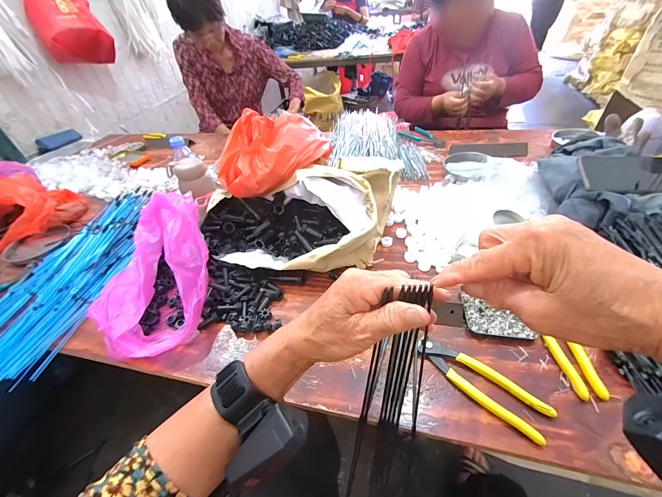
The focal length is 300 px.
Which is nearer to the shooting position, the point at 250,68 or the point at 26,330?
the point at 26,330

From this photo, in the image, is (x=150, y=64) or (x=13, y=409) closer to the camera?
(x=13, y=409)

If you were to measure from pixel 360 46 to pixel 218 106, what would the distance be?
1.06 meters

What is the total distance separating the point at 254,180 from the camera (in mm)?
559

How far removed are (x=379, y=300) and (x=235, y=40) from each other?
1397 mm

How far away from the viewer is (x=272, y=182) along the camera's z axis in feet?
1.86

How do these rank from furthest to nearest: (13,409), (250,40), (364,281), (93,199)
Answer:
(250,40) → (93,199) → (13,409) → (364,281)

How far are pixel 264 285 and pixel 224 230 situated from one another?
15.7cm

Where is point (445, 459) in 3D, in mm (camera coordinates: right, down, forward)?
(349, 641, 905)

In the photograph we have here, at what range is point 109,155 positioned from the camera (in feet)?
3.55

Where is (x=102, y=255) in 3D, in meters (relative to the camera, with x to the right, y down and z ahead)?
(-0.467, 0.014, 0.609)

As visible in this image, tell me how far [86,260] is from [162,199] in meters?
0.22

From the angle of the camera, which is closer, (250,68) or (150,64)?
(250,68)

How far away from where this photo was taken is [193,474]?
9.39 inches

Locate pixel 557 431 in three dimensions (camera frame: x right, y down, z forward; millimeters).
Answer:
(261, 211, 342)

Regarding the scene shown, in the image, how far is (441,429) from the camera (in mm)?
359

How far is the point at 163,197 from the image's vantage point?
0.55m

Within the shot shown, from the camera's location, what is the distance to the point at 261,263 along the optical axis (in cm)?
56.0

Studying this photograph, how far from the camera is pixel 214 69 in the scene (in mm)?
1295

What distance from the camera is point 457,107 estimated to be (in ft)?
3.31

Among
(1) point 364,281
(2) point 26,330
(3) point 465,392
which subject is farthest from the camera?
(2) point 26,330

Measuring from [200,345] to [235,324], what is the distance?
0.07 meters

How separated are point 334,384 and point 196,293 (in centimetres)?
26.3
